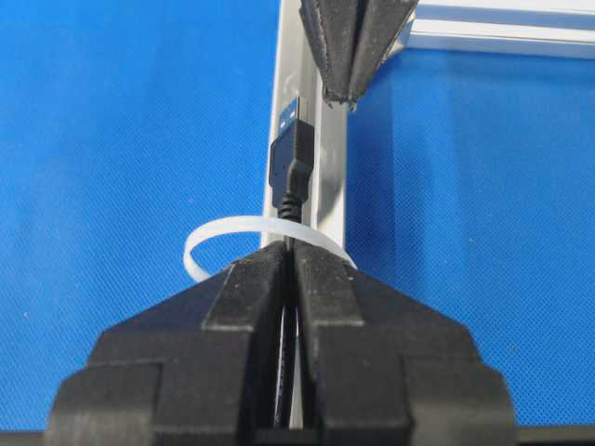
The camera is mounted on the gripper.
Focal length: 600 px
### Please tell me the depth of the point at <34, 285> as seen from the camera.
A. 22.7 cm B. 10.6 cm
A

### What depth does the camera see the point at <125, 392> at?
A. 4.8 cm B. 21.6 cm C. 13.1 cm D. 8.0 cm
D

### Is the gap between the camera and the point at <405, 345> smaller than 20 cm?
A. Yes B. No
A

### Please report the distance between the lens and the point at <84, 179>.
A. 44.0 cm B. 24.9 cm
B

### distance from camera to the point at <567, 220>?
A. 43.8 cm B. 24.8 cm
B

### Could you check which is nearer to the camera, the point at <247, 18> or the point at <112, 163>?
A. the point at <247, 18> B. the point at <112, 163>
B

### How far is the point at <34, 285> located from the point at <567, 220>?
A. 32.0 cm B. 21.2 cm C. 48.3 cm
B

